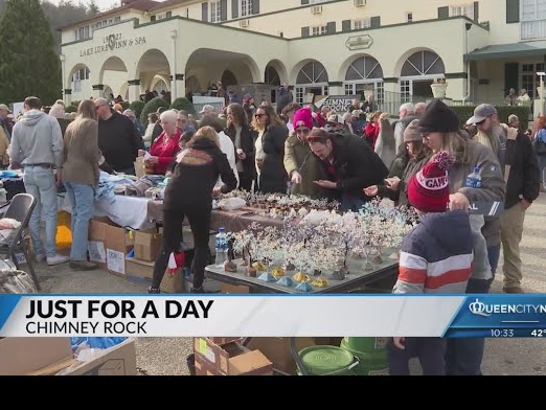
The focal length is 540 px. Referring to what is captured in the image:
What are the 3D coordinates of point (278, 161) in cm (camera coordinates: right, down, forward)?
(6, -47, 576)

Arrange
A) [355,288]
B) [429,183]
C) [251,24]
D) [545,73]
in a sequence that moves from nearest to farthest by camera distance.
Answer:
[429,183]
[355,288]
[251,24]
[545,73]

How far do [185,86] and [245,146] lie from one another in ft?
3.74

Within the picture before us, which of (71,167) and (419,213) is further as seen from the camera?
(71,167)

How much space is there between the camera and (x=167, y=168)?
610 cm

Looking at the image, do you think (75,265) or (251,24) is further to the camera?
(75,265)

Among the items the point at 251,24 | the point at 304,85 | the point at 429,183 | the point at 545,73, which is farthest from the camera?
the point at 545,73

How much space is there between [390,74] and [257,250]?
9.09ft

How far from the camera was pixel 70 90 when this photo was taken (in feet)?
13.2

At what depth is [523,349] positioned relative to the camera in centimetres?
387

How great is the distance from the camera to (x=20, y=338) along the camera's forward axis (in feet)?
9.47

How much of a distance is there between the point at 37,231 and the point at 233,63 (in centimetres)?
272

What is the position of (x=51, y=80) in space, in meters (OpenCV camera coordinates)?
(-1.44, -0.81, 3.47)

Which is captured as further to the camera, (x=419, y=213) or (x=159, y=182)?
(x=159, y=182)

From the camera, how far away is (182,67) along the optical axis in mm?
5477

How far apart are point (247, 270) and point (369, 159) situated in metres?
1.75

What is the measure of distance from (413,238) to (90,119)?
13.0ft

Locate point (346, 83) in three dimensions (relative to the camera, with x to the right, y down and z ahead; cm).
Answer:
(72, -120, 523)

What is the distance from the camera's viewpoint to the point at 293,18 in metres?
3.74

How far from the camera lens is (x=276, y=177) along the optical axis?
5.77m

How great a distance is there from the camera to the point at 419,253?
101 inches

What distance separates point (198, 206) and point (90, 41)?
163 cm

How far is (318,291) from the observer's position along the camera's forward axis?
2901 millimetres
